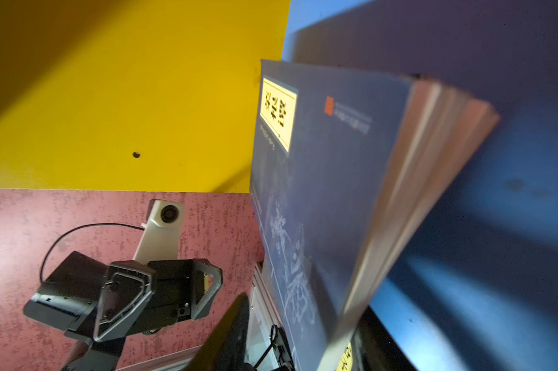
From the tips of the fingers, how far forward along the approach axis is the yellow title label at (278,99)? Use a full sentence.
The along-axis distance from the fingertips to the yellow title label at (278,99) works out to 9.7 cm.
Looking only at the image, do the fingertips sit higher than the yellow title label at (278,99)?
No.
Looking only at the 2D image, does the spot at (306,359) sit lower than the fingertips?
Yes.
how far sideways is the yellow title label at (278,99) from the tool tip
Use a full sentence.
The lateral offset of the yellow title label at (278,99) from the gripper fingertips is 1.0 cm left.
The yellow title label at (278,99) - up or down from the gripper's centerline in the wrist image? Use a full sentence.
To point right at the yellow title label at (278,99), the image-frame shift for the gripper is up.
